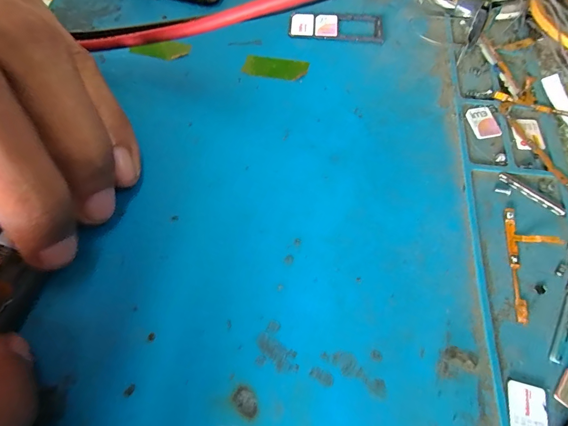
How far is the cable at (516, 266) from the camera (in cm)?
9.0
